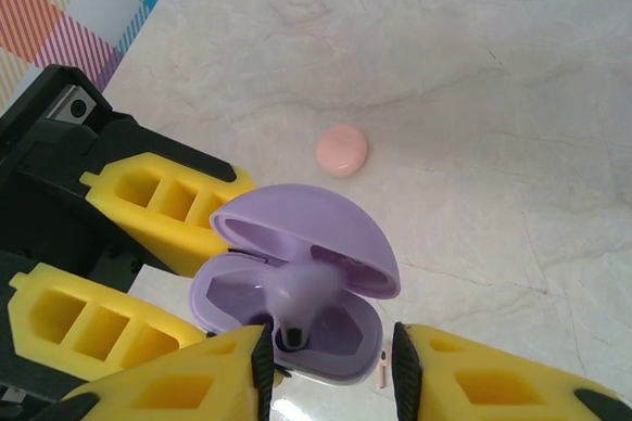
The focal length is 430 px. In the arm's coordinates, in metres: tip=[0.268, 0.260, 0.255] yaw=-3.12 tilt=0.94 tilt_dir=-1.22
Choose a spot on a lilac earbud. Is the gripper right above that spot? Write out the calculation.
Lilac earbud: pixel (302, 288)
Spot straight below the gripper: (343, 348)
Offset right in the image: about -0.008 m
Offset up in the image: about 0.013 m
Image right, in the arm's axes = (cos(yaw), sin(yaw)) = (cos(-3.12), sin(-3.12)) = (-1.000, -0.022)
Image up, in the arm's axes = (-sin(yaw), cos(yaw)) = (0.022, -1.000)
Move = offset right * image right + offset up * image up = -0.008 * (-1.000, -0.022) + 0.013 * (0.022, -1.000) = (0.008, -0.013) m
Target = tip + move = (0.268, 0.260) + (0.008, -0.013) = (0.276, 0.247) m
Distance to move = sqrt(0.008^2 + (-0.013)^2) = 0.015 m
Lined up (within 0.02 m)? 0.015 < 0.02, so yes
